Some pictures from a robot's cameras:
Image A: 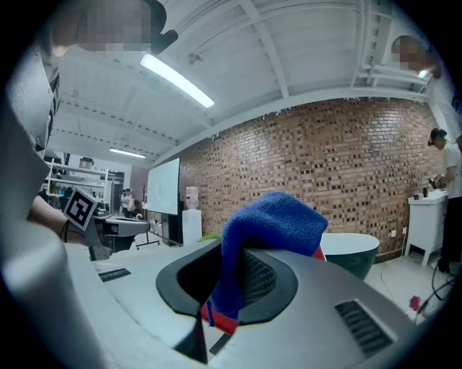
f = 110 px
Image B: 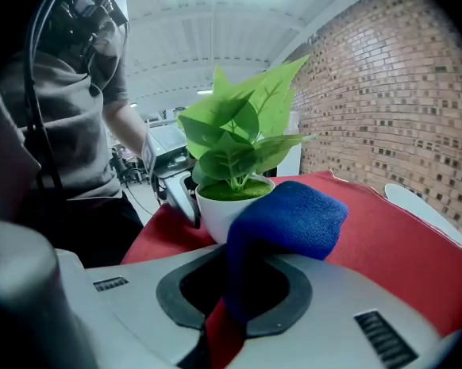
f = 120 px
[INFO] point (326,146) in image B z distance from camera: 1.3 metres.
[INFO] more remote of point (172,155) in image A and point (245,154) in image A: Point (172,155) in image A.
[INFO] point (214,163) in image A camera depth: 2.4 metres.
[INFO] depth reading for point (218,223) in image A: 2.2 metres.
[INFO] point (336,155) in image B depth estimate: 1.2 metres.
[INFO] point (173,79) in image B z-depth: 3.2 metres.
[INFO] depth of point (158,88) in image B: 3.5 metres.
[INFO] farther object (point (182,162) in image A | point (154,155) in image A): Point (154,155) in image A.
